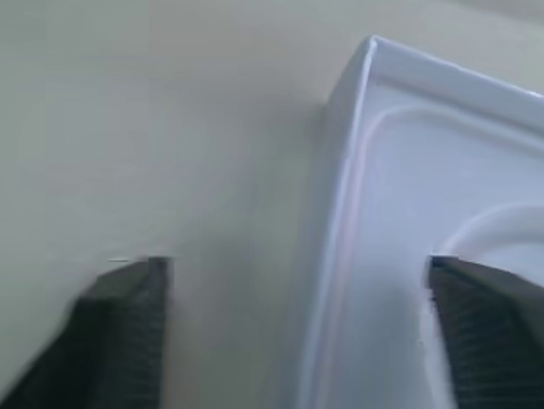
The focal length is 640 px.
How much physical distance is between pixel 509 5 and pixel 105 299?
0.131 metres

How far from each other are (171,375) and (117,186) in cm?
3.7

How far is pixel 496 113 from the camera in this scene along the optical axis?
12.8 cm

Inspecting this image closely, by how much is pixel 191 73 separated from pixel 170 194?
1.09 inches

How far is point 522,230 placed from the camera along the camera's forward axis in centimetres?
12.4

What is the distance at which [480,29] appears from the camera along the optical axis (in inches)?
6.05

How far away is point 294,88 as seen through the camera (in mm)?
132

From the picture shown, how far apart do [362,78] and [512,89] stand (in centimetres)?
3.1

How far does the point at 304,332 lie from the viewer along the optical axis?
0.101m

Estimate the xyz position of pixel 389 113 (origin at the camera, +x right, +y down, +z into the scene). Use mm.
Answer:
(22, -17, 122)

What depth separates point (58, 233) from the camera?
0.358 ft

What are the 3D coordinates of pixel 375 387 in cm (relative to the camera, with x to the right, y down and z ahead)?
(1.7, 2.9, 10.2)

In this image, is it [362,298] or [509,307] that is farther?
[362,298]

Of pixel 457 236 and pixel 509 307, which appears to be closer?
pixel 509 307

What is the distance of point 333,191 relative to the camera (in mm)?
112

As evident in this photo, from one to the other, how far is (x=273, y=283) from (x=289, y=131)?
3.3 centimetres

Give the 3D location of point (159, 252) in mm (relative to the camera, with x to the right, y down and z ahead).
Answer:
(-20, 8, 110)

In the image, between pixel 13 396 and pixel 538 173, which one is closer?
pixel 13 396

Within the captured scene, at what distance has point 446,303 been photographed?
3.59 inches

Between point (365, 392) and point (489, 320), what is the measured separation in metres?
0.028

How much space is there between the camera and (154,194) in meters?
0.116
